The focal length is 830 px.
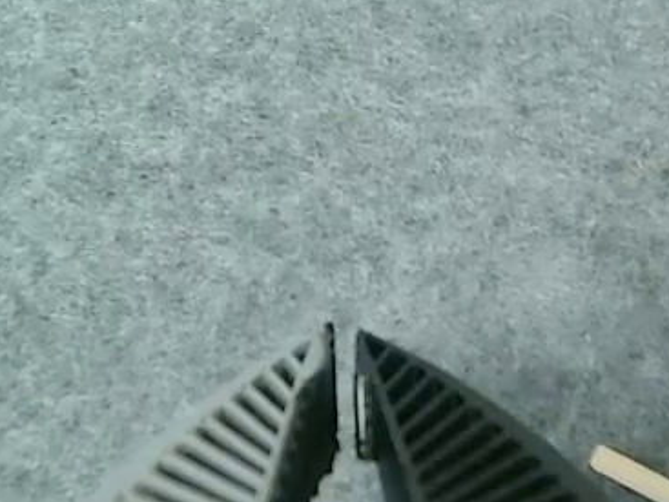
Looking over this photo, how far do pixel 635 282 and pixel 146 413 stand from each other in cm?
12.4

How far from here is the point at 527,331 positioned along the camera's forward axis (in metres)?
0.205

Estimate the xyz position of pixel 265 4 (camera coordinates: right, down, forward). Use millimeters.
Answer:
(-19, -67, 226)

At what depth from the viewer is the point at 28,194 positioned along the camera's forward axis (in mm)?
213

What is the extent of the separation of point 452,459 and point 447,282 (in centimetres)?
11.5

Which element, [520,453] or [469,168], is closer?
[520,453]

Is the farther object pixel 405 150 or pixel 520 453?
pixel 405 150

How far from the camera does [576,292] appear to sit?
0.680 feet

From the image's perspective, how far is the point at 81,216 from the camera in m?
0.212

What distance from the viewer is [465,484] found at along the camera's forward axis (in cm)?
9.1

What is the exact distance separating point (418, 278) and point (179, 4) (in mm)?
98

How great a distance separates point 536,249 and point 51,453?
125 millimetres

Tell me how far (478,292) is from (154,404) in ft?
0.269

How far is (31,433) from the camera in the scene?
0.658 feet

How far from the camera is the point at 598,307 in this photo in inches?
8.12

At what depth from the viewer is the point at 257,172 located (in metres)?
0.215

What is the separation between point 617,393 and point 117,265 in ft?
0.413

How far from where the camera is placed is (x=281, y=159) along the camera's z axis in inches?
8.50

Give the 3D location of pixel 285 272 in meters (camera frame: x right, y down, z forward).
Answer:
(-0.012, 0.005, 0.209)

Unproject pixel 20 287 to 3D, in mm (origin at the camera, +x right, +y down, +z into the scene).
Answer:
(-74, 8, 208)
